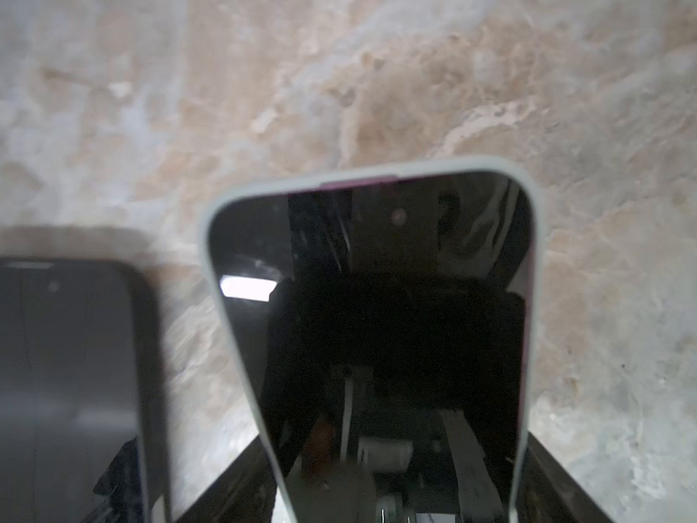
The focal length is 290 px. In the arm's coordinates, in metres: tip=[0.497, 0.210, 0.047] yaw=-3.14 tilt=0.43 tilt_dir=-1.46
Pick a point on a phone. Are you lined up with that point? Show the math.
Phone: at (69, 314)
Where the gripper would land: (386, 413)
Error right in the picture ≈ -0.116 m
Error up in the picture ≈ 0.040 m
Picture right, in the arm's axes = (cos(yaw), sin(yaw)) = (cos(-3.14), sin(-3.14)) = (-1.000, -0.002)
Picture up, in the arm's axes = (-sin(yaw), cos(yaw)) = (0.002, -1.000)
Move = error right * picture right + error up * picture up = -0.116 * (-1.000, -0.002) + 0.040 * (0.002, -1.000) = (0.116, -0.040) m
Target = tip + move = (0.497, 0.210) + (0.116, -0.040) = (0.613, 0.170) m
Length of the move = sqrt(0.116^2 + (-0.040)^2) = 0.123 m
Lined up (within 0.02 m)? 0.123 >= 0.02, so no
